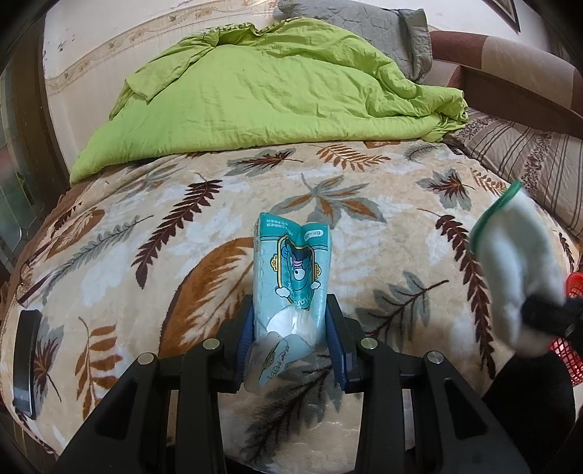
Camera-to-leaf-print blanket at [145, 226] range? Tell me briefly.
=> The leaf-print blanket at [145, 226] sits about 26.8cm away.
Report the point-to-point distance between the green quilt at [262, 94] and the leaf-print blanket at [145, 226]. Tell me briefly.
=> About 45.4cm.
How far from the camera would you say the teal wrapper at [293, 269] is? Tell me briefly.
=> Estimated at 11.4cm.
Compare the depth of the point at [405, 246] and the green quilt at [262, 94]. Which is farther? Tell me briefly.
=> The green quilt at [262, 94], it's more distant.
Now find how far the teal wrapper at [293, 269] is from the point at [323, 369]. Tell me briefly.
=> Roughly 8.6cm.
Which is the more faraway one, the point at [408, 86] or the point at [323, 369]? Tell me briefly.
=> the point at [408, 86]
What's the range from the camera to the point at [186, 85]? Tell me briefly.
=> The camera is 44.8cm from the point at [186, 85].
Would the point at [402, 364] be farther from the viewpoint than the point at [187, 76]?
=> No
